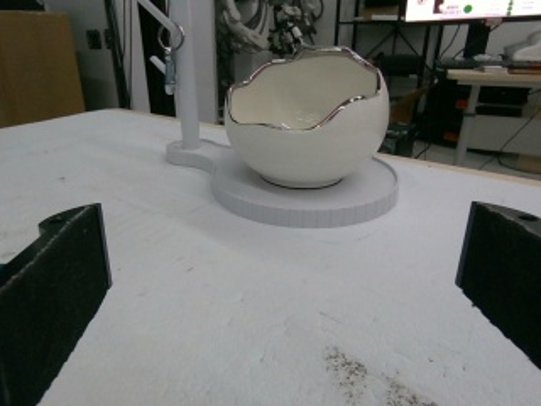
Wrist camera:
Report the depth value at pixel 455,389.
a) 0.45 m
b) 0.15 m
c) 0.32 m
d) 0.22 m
b
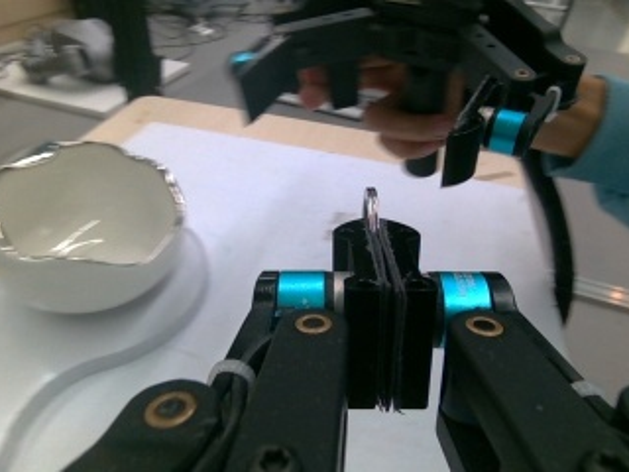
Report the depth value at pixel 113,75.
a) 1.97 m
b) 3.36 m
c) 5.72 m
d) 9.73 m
a
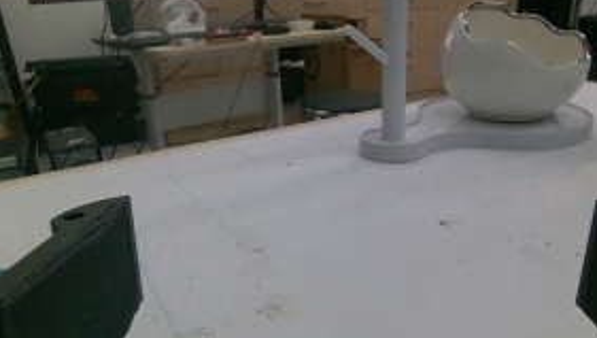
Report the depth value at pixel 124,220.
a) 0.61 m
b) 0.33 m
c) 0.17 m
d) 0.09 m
d
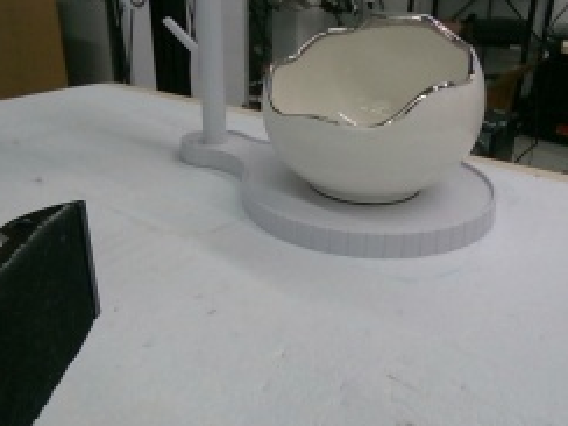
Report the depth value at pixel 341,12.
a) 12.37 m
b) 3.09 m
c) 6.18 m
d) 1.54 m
b
